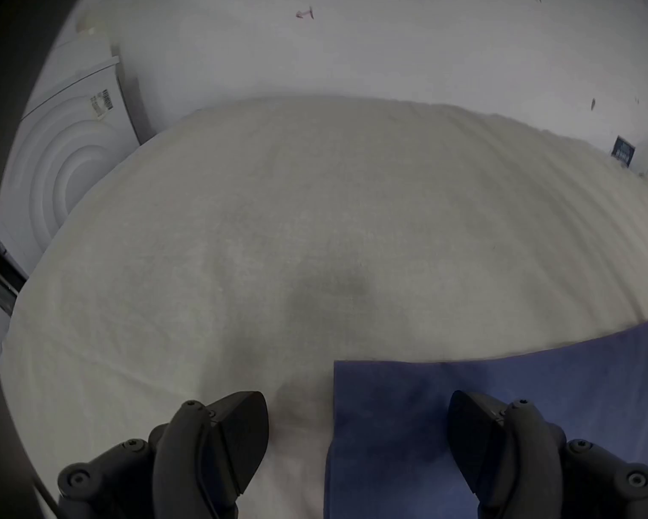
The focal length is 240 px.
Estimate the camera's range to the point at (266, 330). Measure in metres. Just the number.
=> 0.128
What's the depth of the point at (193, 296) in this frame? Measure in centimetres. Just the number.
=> 14.9
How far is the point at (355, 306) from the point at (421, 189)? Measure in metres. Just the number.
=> 0.136
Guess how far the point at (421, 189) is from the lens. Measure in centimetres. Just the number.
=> 20.4
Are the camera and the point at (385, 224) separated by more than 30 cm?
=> No.
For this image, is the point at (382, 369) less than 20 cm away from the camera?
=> Yes.
